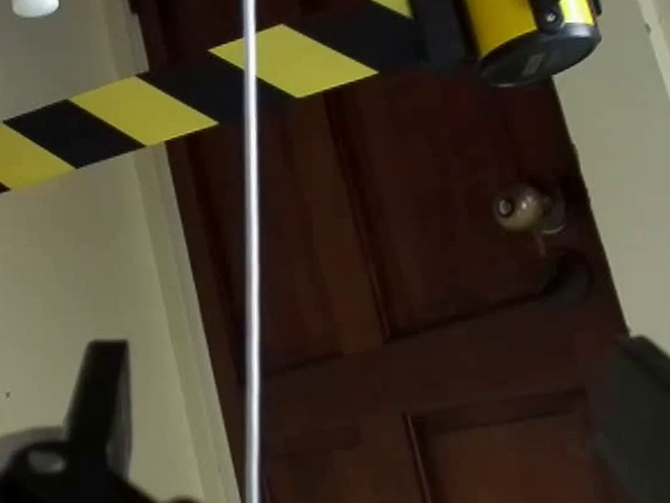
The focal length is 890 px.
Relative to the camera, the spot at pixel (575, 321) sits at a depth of 1.07 metres.
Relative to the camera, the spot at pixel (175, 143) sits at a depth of 1.70 metres.
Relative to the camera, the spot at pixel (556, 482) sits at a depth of 1.11 metres.
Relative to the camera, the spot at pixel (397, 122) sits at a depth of 1.26 metres.
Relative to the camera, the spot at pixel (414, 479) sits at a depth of 1.30 metres.
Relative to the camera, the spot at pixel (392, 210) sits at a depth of 1.28 metres.
